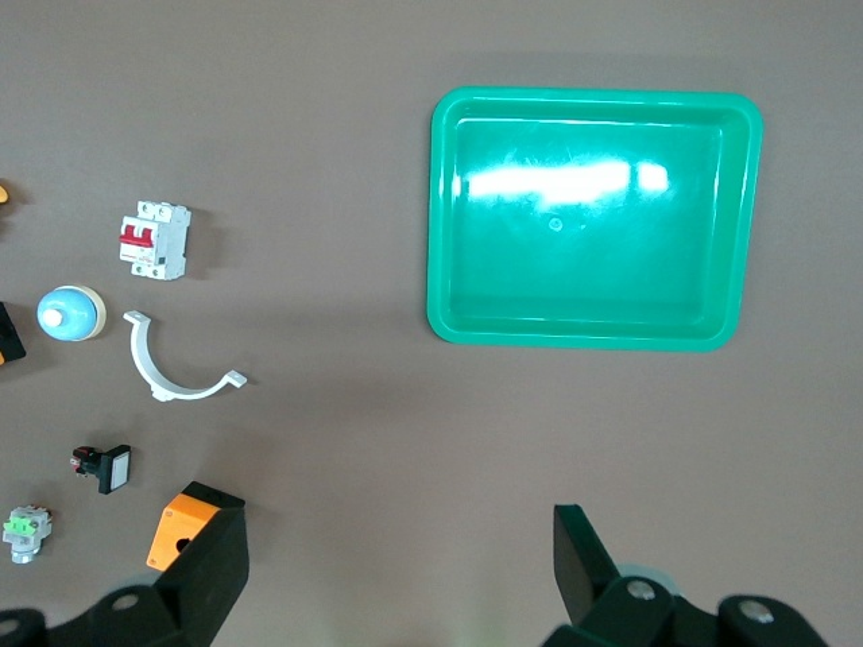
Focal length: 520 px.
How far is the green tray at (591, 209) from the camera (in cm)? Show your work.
Actual size ≈ 33.0 cm
Edge pixels: (430, 214), (750, 223)
Size in the image = sqrt((750 - 430)^2 + (223 - 214)^2) = 320 px
Depth = focal length * actual size / size in the image = 520 * 33.0 / 320 = 53.6 cm
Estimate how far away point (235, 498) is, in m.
0.635
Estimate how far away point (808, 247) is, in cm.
56.4
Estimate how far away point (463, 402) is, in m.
0.606
